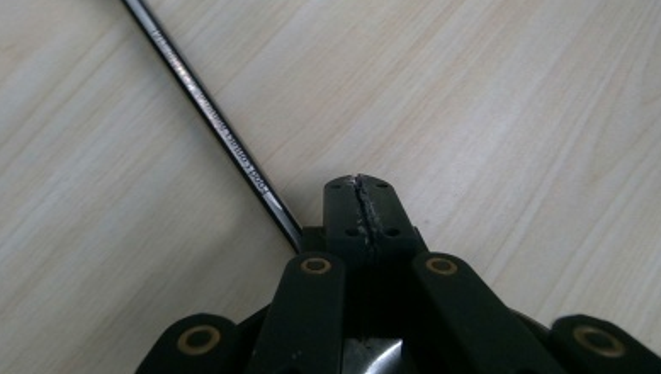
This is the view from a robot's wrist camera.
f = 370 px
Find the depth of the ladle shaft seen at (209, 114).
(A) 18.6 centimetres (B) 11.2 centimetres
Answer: B
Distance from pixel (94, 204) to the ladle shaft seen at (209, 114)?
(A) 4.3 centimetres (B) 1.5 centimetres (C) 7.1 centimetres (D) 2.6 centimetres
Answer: A
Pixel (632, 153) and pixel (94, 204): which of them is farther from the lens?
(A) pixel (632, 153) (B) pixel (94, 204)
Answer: A
